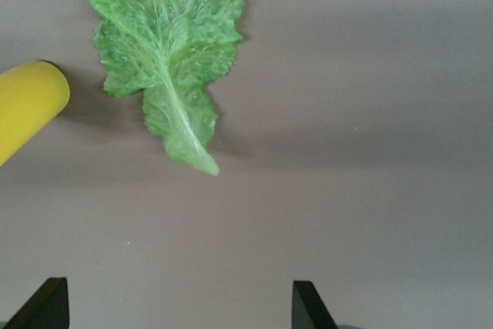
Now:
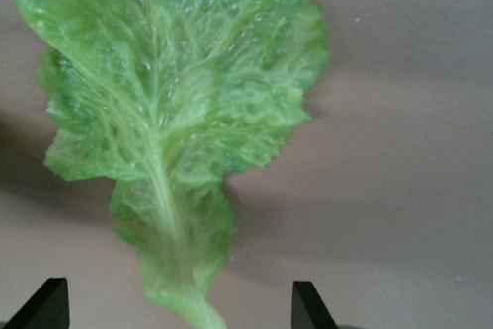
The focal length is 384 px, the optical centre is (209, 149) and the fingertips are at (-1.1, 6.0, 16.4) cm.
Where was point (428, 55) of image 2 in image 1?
out of view
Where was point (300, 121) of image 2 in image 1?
[236, 38]
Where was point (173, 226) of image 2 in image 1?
[180, 108]
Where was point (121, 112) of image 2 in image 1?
[142, 51]
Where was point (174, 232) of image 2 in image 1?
[180, 111]
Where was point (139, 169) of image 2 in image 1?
[157, 79]
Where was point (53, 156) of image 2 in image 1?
[108, 85]
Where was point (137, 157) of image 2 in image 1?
[155, 72]
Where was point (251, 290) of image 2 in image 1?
[234, 164]
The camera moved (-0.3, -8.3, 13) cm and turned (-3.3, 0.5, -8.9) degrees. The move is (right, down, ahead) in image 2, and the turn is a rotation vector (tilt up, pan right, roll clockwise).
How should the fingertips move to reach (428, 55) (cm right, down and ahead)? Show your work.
Same point in image 1: out of view, so can't triangulate
Estimated depth ≈ 14.6 cm
Right of the camera = (x - centre x) * depth / focal length = (428 - 209) * 14.6 / 384 = 8.3 cm
Down from the camera = (y - centre y) * depth / focal length = (55 - 149) * 14.6 / 384 = -3.6 cm
Offset = (right, down, depth) - fingertips = (8.3, -3.6, 14.6) - (-1.1, 6.0, 16.4) = (9.4, -9.6, -1.8) cm
Would the fingertips close on that exact spot? no
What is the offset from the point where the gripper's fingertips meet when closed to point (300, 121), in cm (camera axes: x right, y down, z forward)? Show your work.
Same point in image 1: (236, 38)
Lens distortion: small
Corrected for the turn = (236, 38) rotated by (3.3, -0.5, 8.9) degrees = (252, 19)
Parallax in y = 19 - 121 = -102 px
Pixels from centre = 19 - 149 = -130 px
Depth = (focal length * move down - pixels from centre * move ahead) / parallax = (384 * (-8.3) - (-130) * 13) / (-102) = (-3187.2 - (-1690)) / (-102) = -1497.2 / (-102) = 14.7 cm
Right of the camera = (x - centre x) * depth / focal length = (300 - 209) * 14.7 / 384 = 3.5 cm
Down from the camera = (y - centre y) * depth / focal length = (121 - 149) * 14.7 / 384 = -1.1 cm
Offset = (right, down, depth) - fingertips = (3.5, -1.1, 14.7) - (-1.1, 6.0, 16.4) = (4.6, -7.1, -1.7) cm
Would the fingertips close on that exact spot? no
